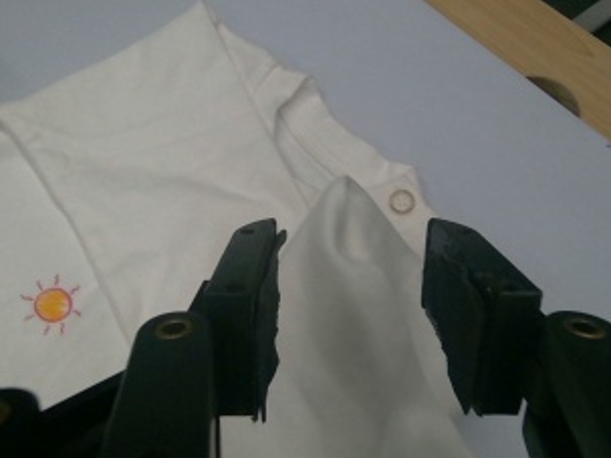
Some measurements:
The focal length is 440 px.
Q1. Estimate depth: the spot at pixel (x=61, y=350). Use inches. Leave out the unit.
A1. 7.4

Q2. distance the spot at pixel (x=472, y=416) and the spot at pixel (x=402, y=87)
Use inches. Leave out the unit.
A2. 7.2

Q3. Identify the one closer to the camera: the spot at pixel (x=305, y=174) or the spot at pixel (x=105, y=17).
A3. spot at pixel (x=305, y=174)

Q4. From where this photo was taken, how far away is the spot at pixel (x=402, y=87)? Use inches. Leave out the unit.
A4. 10.3

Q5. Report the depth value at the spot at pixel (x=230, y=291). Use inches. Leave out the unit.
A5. 2.9

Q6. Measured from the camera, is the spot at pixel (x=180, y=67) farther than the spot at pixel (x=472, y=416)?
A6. Yes

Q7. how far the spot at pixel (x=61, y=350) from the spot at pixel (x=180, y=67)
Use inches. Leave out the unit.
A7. 6.1

